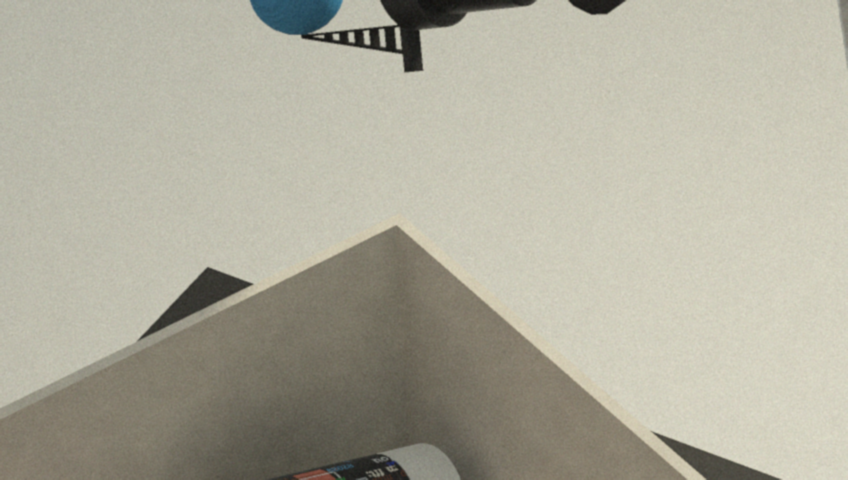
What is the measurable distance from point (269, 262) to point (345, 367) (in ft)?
5.04

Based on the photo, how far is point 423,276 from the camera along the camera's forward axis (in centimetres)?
157.6

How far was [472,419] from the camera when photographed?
160.5 centimetres

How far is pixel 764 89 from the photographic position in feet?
11.18

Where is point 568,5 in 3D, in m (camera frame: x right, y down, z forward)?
(0.219, -0.356, 3.581)

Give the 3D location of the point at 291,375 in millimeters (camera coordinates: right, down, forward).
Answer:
(-90, 92, 1594)

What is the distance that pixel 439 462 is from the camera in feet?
5.26

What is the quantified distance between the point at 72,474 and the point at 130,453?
0.04 m

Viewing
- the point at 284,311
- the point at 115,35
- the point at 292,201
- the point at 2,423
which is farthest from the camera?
the point at 115,35

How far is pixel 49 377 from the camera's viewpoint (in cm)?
299.5

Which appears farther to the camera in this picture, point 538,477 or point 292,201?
point 292,201

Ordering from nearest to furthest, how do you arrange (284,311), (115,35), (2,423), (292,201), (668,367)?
(2,423), (284,311), (668,367), (292,201), (115,35)

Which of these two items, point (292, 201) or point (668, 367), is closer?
point (668, 367)

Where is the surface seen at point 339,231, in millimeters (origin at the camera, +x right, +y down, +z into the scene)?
(-114, -12, 3195)

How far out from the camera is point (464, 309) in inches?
60.85

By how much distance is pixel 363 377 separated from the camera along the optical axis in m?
1.64

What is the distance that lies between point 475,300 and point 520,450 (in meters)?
0.11

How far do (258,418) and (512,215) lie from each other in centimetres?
163.7

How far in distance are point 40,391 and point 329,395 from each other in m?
0.24

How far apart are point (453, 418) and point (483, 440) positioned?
0.04m

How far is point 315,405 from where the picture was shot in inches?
64.04

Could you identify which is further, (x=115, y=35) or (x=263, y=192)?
(x=115, y=35)

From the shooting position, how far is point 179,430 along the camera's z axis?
5.100 ft
